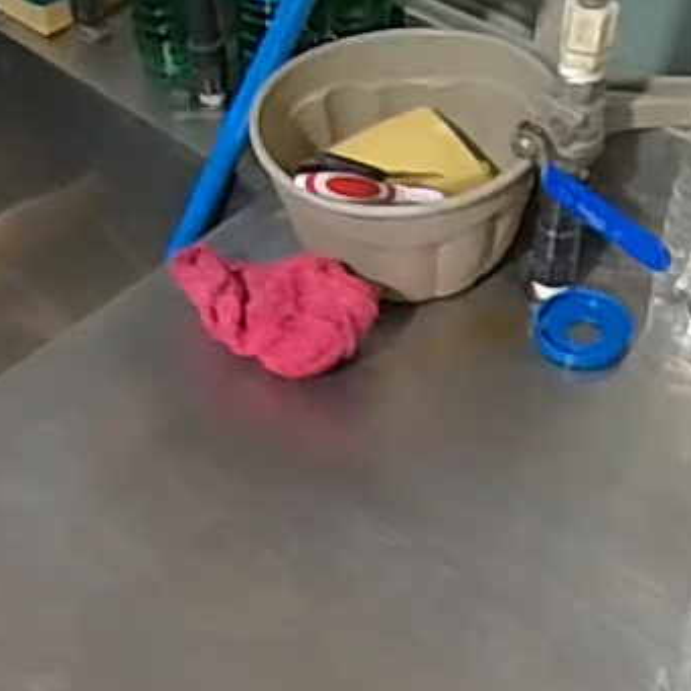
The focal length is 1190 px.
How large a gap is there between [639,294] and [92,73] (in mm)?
499

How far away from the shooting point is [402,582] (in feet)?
2.061

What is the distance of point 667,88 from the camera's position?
0.701 metres

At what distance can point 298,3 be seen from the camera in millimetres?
715

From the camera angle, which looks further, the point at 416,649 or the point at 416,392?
the point at 416,392

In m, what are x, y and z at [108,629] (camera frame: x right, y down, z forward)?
(-0.124, 0.148, 0.619)

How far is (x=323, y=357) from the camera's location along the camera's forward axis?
0.679 metres

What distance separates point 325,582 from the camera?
624mm

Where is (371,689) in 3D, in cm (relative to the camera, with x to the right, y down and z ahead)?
(1.2, 16.8, 59.1)

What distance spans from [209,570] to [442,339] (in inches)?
8.25

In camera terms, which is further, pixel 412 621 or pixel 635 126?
pixel 635 126

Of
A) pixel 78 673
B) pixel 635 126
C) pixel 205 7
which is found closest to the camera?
pixel 78 673

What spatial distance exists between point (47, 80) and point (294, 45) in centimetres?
35.7

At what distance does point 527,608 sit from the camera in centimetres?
62.5

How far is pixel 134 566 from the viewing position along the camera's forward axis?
2.082 feet

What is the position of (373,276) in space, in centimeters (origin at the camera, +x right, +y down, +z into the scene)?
(1.6, -4.1, 70.2)

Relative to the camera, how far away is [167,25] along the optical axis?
890 millimetres

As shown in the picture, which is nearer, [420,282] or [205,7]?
[420,282]

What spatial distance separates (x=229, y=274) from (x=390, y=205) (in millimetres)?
103

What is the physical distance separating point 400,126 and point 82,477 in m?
0.307

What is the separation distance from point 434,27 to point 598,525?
34.2cm

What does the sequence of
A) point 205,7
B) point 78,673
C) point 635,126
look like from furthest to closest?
1. point 205,7
2. point 635,126
3. point 78,673

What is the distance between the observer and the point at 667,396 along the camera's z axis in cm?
70.3
